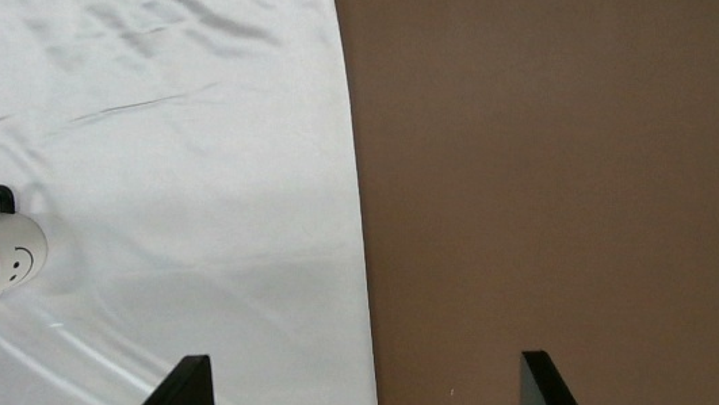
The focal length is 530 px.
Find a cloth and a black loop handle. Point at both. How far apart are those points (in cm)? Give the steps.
Cloth: pixel (157, 103), depth: about 60.3 cm
Black loop handle: pixel (7, 198), depth: about 60.4 cm
Offset in the image plane: about 20.8 cm
Depth offset = 60.4 - 60.3 = 0.1 cm
Total distance = sqrt(offset in the image plane^2 + depth offset^2) = sqrt(20.8^2 + 0.1^2) = 20.8 cm
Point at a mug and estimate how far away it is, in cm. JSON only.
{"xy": [7, 245], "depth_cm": 55.4}
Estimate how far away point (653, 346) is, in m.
0.648
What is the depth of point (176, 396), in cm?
12.6
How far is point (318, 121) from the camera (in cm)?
61.0
